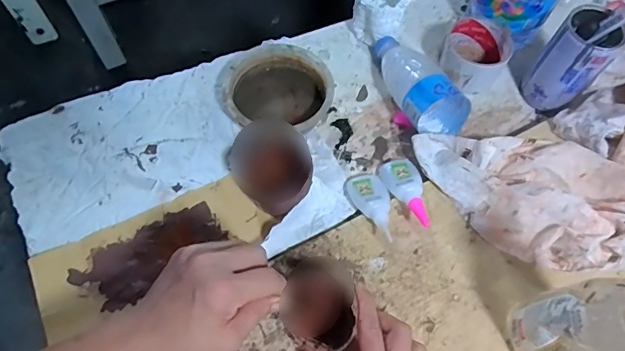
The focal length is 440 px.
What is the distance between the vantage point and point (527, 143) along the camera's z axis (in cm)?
49.8

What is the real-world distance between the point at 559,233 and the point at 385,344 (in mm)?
219

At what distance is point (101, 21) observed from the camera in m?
1.31

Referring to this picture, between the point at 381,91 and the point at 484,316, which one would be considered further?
the point at 381,91

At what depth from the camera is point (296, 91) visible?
563mm

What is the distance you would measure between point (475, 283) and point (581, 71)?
0.27m

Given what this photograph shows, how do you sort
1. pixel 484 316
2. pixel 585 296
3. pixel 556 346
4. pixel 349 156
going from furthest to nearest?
1. pixel 349 156
2. pixel 484 316
3. pixel 556 346
4. pixel 585 296

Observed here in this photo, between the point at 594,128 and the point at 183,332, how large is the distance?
472mm

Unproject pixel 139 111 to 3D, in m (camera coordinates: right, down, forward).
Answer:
(-0.210, -0.078, 0.534)

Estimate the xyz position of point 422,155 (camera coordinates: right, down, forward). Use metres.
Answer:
(0.126, -0.023, 0.505)

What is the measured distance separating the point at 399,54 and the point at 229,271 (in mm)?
357

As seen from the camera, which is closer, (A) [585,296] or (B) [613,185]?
(A) [585,296]

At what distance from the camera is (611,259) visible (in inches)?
17.63

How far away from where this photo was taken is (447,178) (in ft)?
1.58

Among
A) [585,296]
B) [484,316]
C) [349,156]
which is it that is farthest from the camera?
[349,156]

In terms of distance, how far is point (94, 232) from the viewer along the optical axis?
0.47 metres

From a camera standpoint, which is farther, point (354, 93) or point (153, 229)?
point (354, 93)

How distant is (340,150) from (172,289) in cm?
27.9

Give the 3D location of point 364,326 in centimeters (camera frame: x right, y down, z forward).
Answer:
(4.4, 12.8, 37.4)

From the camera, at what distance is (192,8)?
5.003ft

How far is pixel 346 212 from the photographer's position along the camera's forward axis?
48.9 cm

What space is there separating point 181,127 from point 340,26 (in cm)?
25.8

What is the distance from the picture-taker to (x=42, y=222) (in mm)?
476
